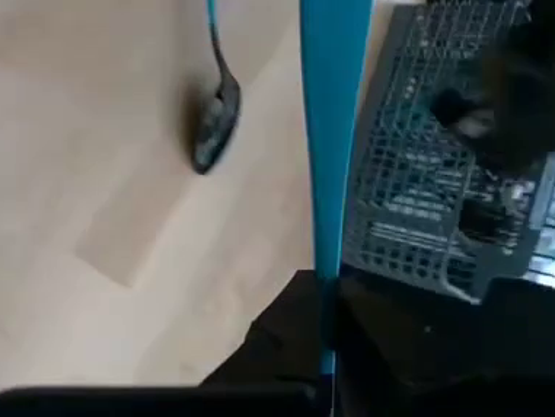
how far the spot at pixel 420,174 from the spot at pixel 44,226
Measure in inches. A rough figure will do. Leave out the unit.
15
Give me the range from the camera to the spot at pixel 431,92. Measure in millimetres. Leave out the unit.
506
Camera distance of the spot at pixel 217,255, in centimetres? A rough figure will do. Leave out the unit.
35
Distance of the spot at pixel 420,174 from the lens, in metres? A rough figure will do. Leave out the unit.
0.48
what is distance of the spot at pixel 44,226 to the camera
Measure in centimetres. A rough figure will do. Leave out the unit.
21
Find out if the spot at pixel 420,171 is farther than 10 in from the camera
yep
